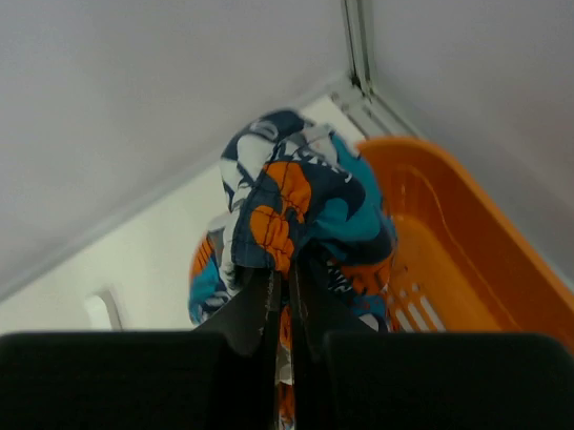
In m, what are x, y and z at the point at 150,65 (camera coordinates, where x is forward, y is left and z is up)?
(0.498, 0.166, 0.182)

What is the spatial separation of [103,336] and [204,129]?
613mm

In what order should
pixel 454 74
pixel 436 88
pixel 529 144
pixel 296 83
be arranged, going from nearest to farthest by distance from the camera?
pixel 529 144 < pixel 454 74 < pixel 436 88 < pixel 296 83

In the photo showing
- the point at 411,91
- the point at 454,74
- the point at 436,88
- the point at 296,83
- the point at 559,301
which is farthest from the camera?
the point at 296,83

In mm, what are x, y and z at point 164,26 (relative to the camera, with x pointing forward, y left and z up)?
(469, 141, 217)

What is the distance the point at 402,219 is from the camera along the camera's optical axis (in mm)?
509

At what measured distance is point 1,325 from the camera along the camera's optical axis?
2.039 feet

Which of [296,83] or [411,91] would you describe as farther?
[296,83]

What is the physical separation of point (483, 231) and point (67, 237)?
59.3cm

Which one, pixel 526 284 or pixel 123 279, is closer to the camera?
pixel 526 284

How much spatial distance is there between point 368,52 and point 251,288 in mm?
599

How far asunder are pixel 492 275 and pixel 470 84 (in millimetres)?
210

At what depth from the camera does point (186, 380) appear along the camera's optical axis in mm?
32

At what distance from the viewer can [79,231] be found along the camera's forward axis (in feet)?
2.136

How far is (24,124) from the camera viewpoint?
47.3 centimetres

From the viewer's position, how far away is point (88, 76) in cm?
46.8

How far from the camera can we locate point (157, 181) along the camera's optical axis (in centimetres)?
65.4

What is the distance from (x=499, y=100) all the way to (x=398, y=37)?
0.173 m

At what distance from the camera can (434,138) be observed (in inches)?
23.55

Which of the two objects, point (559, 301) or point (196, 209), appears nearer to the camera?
point (559, 301)

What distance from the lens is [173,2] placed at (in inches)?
17.83

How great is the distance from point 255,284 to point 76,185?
0.555 meters

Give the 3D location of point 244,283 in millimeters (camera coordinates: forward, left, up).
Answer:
(123, 13, -20)
